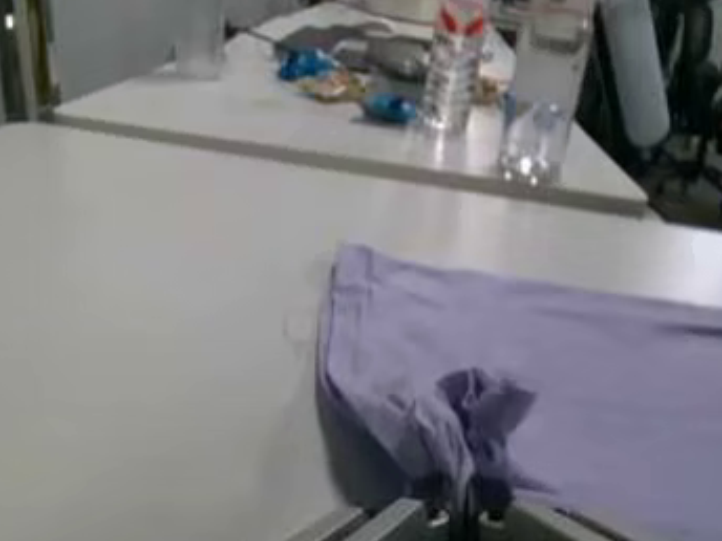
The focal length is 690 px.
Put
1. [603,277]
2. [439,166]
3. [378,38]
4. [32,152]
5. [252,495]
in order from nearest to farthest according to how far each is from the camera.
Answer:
1. [252,495]
2. [603,277]
3. [32,152]
4. [439,166]
5. [378,38]

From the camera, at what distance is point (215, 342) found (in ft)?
1.128

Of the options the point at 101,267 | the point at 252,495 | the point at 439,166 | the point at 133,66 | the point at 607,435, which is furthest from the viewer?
the point at 133,66

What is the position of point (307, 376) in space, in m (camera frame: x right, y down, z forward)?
(-0.024, 0.050, 0.325)

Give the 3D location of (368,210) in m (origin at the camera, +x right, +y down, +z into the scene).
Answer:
(0.007, -0.045, 0.537)

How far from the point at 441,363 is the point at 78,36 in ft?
7.446

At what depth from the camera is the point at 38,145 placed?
58.1 cm

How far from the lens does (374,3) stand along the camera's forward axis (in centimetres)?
221.4

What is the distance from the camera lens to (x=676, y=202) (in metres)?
3.563

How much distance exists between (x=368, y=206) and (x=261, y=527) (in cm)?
34.2

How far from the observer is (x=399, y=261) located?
431 mm

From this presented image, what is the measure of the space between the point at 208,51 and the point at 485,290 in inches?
25.22

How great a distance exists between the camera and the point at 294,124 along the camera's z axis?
76.3 centimetres

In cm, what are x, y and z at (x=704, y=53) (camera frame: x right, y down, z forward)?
(184.6, -116.5, 365.4)

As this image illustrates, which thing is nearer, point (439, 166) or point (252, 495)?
point (252, 495)

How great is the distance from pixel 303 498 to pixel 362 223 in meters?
0.287

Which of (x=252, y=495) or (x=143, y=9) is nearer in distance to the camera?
(x=252, y=495)

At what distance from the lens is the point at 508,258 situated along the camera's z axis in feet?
1.583

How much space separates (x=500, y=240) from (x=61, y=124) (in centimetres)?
43.1

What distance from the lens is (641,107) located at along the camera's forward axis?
85.77 inches

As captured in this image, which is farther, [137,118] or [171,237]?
[137,118]

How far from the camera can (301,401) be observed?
0.306m

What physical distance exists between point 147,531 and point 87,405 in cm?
7.7
